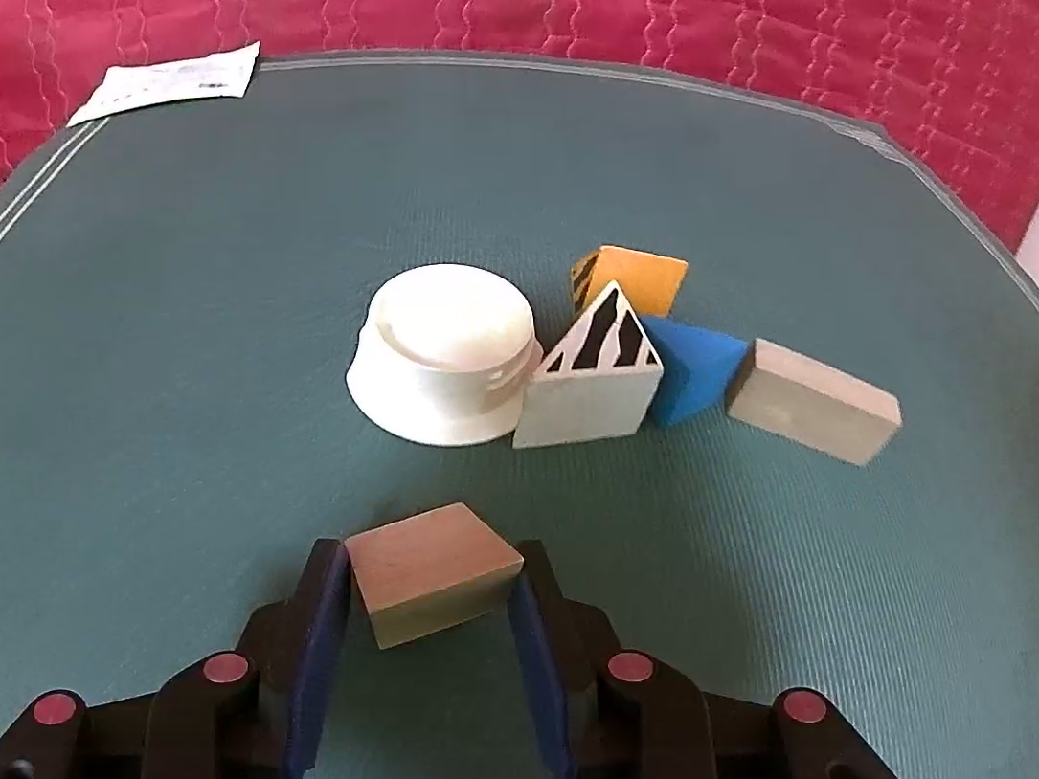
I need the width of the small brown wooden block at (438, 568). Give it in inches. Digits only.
1.2
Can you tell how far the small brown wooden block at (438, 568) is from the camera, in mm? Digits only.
110
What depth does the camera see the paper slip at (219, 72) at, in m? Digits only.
0.393
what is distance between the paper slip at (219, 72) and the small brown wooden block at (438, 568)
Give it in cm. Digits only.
44.3
